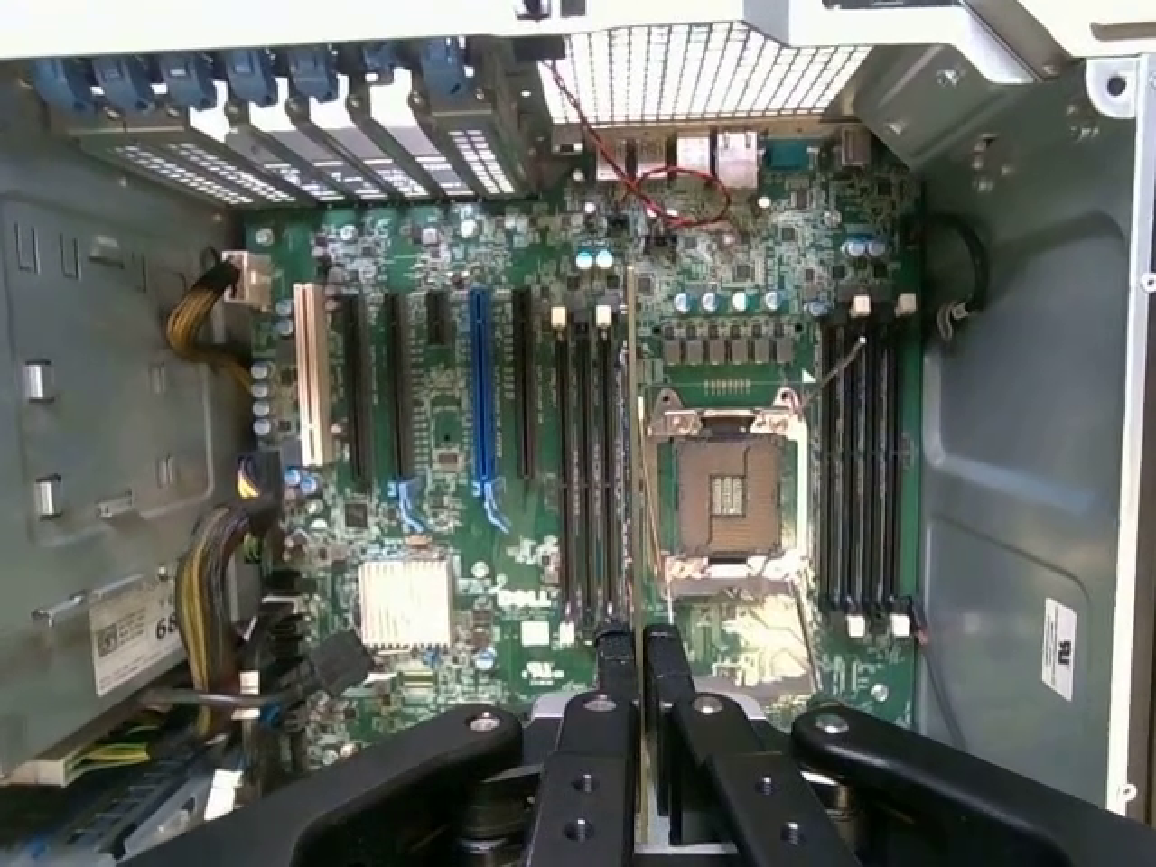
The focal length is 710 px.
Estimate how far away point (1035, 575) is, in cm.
24.3
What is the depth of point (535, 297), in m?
0.338
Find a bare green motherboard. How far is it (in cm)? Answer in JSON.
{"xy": [503, 486], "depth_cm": 34.7}
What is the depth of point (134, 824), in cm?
28.8
